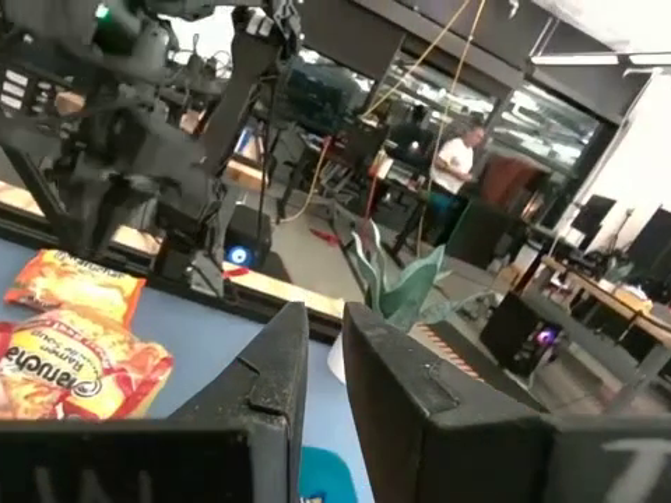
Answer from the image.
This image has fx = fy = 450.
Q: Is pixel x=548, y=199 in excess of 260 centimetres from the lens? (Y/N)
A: Y
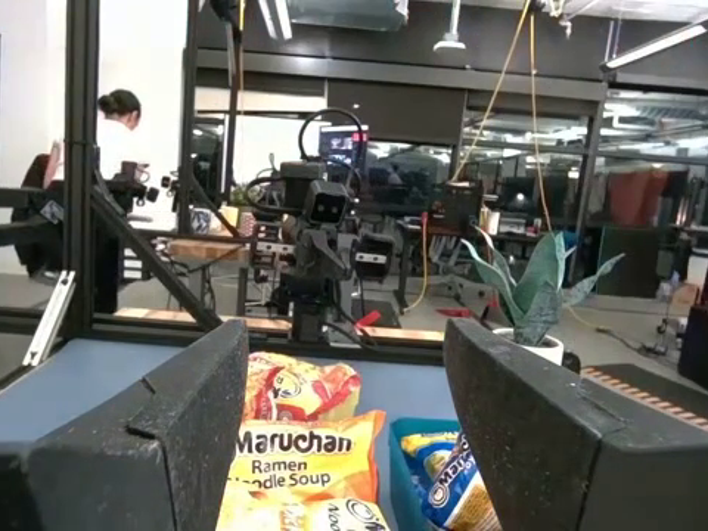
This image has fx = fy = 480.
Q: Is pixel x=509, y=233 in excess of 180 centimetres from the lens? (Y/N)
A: Y
